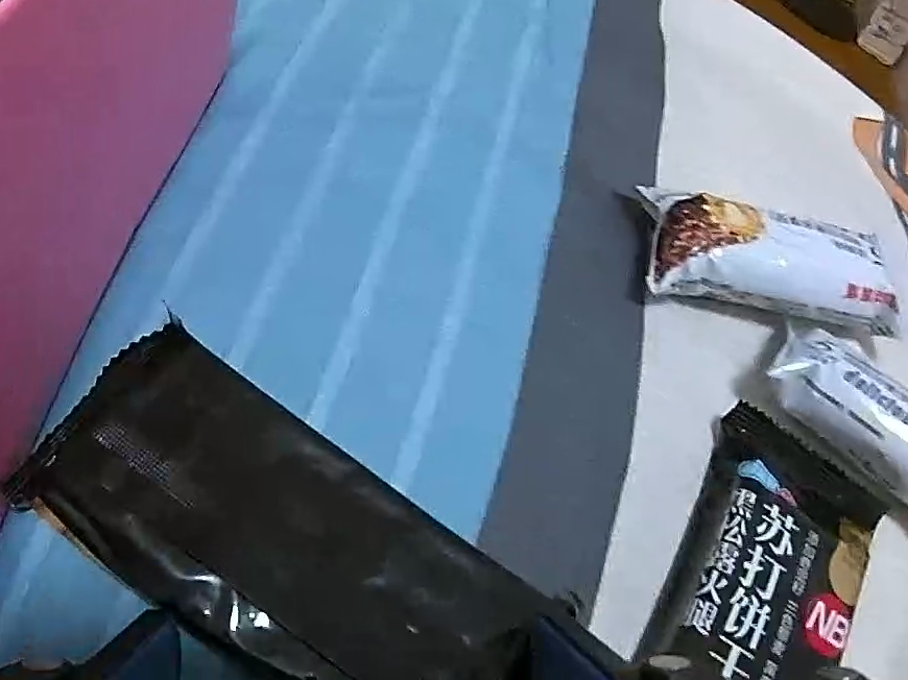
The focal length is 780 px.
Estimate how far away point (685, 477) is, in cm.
18.6
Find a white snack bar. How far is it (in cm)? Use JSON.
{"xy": [889, 432], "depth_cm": 18.2}
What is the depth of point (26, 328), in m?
0.133
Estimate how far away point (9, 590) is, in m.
0.146
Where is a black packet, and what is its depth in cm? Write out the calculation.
Location: (222, 507)
Edge pixels: (272, 669), (400, 495)
Apparent span = √((400 − 272)² + (669 − 495)²) = 216 px
Physical span ≈ 4.5 cm
Distance from the camera = focal length × physical span / apparent span = 780 × 4.5 / 216 = 16.2 cm
